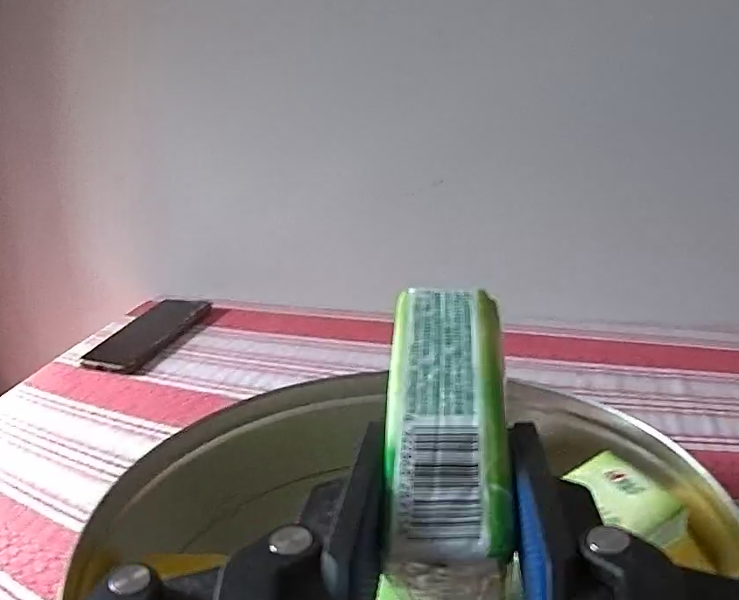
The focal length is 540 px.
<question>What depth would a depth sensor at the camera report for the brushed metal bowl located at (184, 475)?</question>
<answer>24.2 centimetres.</answer>
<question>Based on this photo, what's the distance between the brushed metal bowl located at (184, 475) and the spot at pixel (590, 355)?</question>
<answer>34.3 centimetres.</answer>
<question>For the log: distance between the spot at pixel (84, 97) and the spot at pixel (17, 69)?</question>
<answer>16.5 centimetres.</answer>
